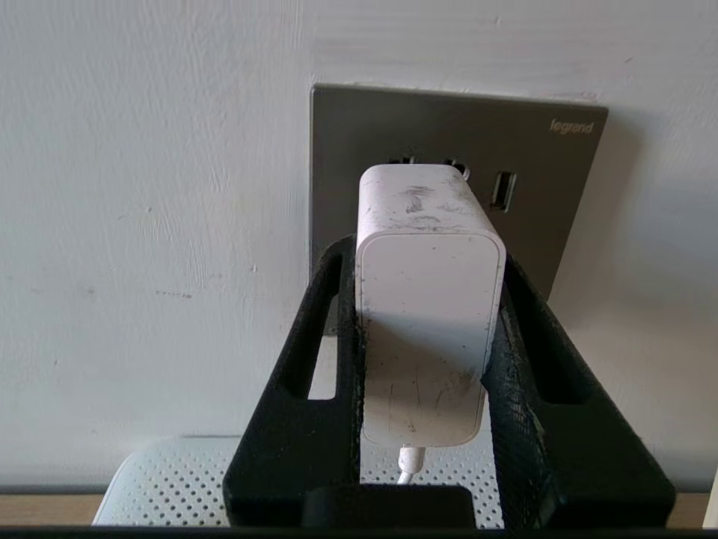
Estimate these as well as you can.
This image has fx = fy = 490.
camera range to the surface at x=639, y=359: 8.0 inches
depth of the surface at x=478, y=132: 5.8 inches
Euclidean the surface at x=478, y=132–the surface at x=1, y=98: 5.5 inches
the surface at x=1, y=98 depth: 5.8 inches
